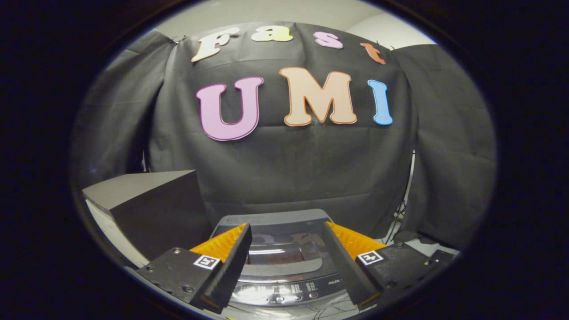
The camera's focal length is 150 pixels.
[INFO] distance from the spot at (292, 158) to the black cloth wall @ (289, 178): 98 millimeters
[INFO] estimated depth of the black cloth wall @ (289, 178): 614 millimeters
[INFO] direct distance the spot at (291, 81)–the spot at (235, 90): 244 millimeters
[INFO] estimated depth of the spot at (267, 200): 626 millimeters
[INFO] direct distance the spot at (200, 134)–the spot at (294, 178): 469 millimeters
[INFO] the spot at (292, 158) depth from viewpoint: 598 millimeters
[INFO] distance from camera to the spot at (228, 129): 544 millimeters
